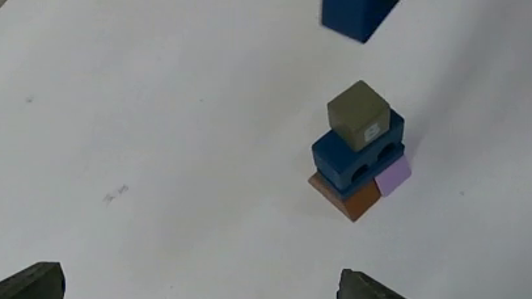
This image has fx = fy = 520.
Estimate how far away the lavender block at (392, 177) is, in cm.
41.1
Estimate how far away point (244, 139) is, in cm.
45.7
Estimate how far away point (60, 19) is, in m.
0.584
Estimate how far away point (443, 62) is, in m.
0.433
